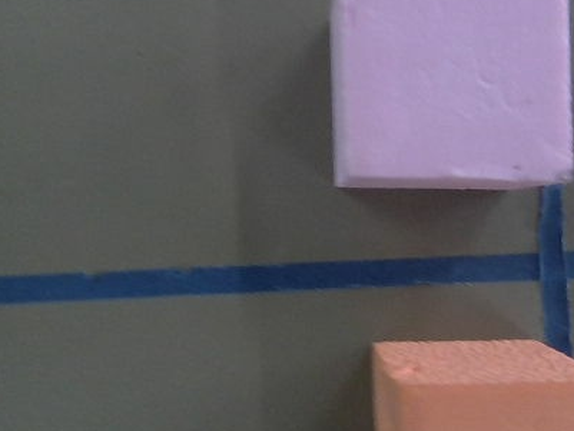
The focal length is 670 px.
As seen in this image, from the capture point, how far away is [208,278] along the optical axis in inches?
9.28

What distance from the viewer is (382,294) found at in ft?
0.769

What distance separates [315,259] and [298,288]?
0.012m

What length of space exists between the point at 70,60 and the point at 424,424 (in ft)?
0.554

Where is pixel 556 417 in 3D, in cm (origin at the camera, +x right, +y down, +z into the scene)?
(7.0, 5.3, 17.2)

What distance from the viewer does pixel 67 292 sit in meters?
0.237

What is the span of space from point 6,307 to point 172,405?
6.8 centimetres

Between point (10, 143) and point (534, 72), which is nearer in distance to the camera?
point (534, 72)

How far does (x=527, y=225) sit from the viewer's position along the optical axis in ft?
0.766

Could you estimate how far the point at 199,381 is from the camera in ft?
0.773

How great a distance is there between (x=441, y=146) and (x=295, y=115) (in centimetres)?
7.1

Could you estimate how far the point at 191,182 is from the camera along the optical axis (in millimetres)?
236

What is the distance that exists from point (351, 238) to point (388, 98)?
69 millimetres

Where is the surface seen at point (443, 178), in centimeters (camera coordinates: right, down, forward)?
(4.2, -1.0, 17.8)

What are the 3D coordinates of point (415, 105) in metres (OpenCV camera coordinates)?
(0.035, -0.030, 0.178)

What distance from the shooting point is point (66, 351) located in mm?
237

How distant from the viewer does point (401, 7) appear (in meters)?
0.177

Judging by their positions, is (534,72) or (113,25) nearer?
(534,72)

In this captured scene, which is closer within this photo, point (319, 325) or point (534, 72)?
point (534, 72)

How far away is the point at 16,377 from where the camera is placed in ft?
0.785

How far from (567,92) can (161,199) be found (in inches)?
5.39
